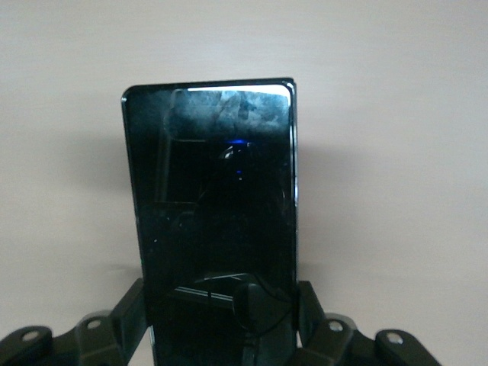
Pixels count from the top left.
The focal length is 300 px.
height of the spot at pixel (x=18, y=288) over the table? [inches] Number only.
0

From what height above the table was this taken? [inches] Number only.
6

